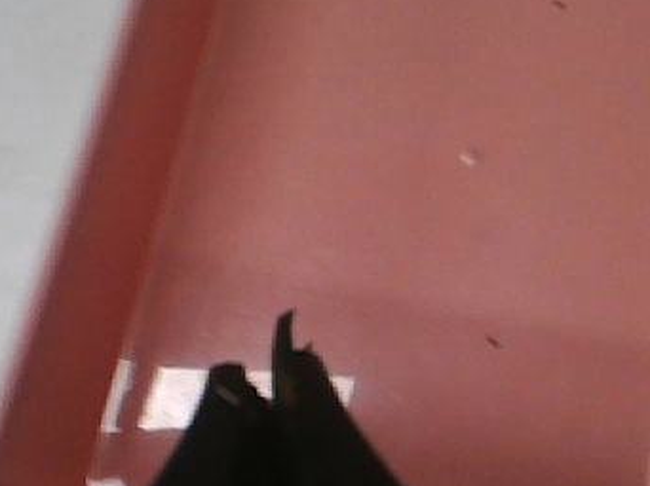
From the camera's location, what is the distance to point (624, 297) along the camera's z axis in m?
0.346

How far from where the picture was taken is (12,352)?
22.9 cm

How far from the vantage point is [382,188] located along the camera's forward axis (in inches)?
13.74

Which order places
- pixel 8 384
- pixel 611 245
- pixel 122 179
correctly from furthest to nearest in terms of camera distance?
pixel 611 245 > pixel 122 179 > pixel 8 384

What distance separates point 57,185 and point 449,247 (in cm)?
14.7

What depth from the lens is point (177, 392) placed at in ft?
1.078

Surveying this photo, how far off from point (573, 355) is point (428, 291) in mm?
54

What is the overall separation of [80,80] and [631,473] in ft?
0.795

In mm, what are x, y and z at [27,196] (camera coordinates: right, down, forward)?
(-111, -17, 344)

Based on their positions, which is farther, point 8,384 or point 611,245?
point 611,245

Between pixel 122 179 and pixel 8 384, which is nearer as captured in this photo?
pixel 8 384

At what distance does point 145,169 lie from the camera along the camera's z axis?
0.304m

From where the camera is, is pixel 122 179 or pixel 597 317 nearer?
pixel 122 179

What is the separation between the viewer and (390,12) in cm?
36.4

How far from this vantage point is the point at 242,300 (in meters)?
0.337

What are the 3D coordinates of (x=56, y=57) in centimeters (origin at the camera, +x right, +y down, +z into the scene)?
(-10.5, -7.2, 35.6)

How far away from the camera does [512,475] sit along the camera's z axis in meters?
0.329

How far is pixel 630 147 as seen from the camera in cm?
35.8

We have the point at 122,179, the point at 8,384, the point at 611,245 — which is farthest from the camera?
the point at 611,245

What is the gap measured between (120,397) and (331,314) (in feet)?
0.261

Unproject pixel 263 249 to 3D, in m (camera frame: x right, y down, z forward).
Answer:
(-0.023, 0.002, 0.341)

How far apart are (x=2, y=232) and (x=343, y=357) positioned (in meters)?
0.133

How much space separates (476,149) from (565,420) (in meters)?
0.101
